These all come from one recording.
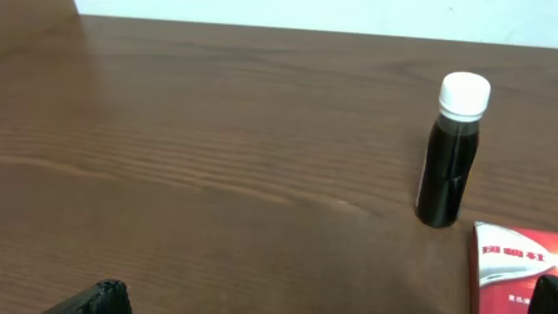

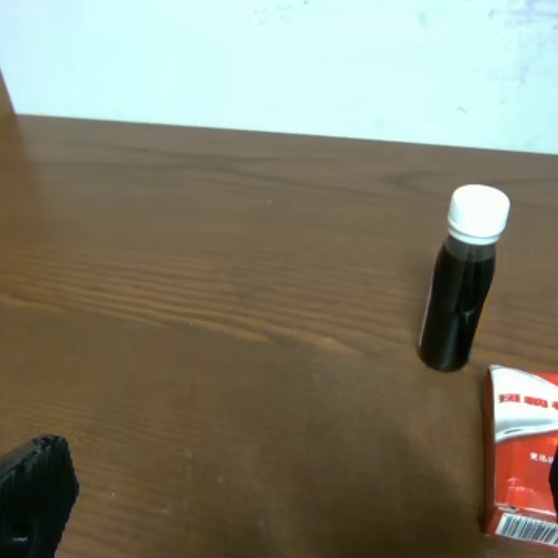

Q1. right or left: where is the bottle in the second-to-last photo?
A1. right

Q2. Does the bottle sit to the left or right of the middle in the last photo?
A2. right

